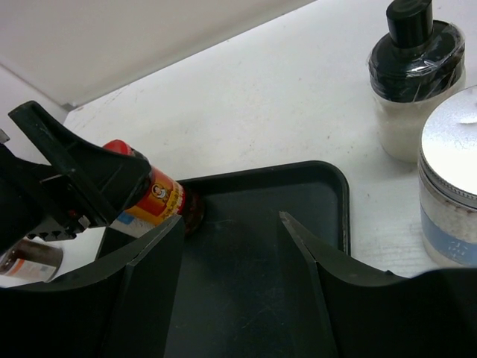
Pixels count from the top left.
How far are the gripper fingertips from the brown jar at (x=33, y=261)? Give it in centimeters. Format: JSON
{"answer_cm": 45.0}
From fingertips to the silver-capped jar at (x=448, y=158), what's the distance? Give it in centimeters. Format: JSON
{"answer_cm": 10.1}
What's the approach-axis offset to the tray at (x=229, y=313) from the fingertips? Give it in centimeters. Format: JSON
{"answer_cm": 0.8}
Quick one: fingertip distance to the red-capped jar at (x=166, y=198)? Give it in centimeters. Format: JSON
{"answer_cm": 17.6}
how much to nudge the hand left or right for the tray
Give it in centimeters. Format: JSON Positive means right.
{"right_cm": -0.6}
